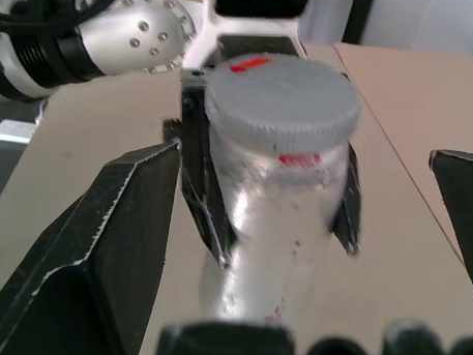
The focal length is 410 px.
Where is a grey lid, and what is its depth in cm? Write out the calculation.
Position in the image: (287, 105)
Edge pixels: (207, 85), (356, 121)
Apparent size = sqrt((356 - 207)^2 + (121 - 85)^2) = 153 px
True size ≈ 4.4 cm
Distance from the camera = focal length * true size / apparent size = 410 * 4.4 / 153 = 11.8 cm
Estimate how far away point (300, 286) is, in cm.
14.1
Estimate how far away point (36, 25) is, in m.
0.219
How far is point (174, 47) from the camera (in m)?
0.243
